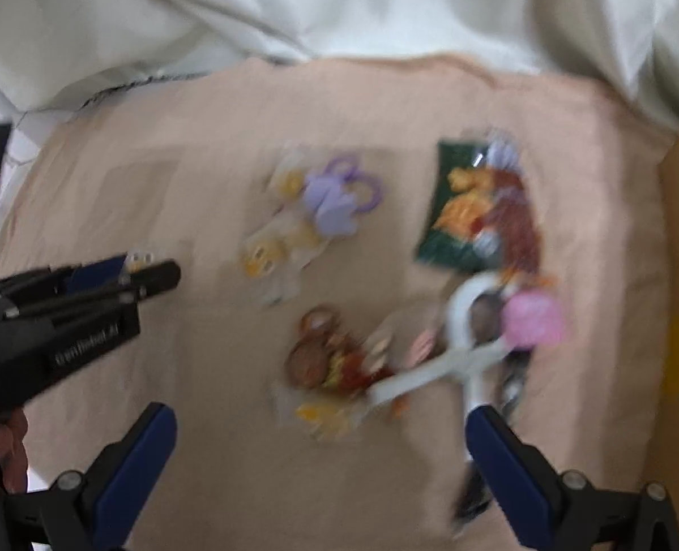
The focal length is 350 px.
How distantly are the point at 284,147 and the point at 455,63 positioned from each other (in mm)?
151

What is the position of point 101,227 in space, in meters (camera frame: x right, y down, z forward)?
(-0.201, -0.045, 0.244)

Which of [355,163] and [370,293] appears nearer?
[370,293]

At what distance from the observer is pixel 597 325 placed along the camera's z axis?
15.0cm

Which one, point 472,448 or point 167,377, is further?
point 167,377

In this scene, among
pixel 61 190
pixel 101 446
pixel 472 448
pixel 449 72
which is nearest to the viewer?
pixel 472 448

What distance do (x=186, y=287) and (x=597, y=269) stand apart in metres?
0.249

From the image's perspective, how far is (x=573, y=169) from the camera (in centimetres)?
18.7

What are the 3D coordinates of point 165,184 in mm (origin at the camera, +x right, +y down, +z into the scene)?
(-135, -74, 243)

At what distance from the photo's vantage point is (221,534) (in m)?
0.146

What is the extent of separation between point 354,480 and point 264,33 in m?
0.340

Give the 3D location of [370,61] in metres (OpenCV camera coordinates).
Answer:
(0.029, -0.180, 0.253)

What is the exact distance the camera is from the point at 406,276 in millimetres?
182

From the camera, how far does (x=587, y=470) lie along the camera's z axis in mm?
123

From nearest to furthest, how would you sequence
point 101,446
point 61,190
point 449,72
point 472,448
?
1. point 472,448
2. point 101,446
3. point 449,72
4. point 61,190

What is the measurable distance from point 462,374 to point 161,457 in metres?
0.125

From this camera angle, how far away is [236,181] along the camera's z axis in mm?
229

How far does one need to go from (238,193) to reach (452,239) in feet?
0.460

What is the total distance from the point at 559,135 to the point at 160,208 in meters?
0.297

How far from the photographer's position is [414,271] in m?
0.182

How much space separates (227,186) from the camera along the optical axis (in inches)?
8.98

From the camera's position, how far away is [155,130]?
0.912 feet
